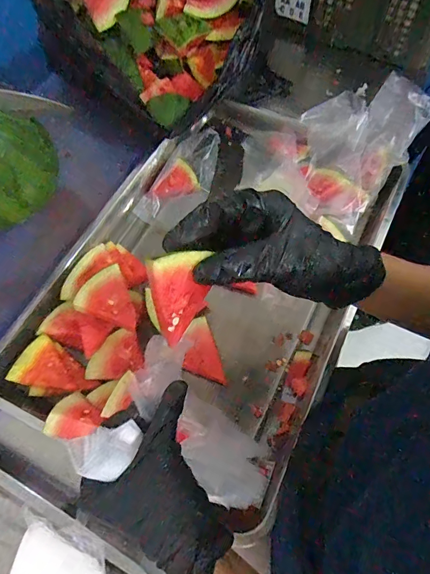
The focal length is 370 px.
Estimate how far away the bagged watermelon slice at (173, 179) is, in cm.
60.9
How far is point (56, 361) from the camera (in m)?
0.46
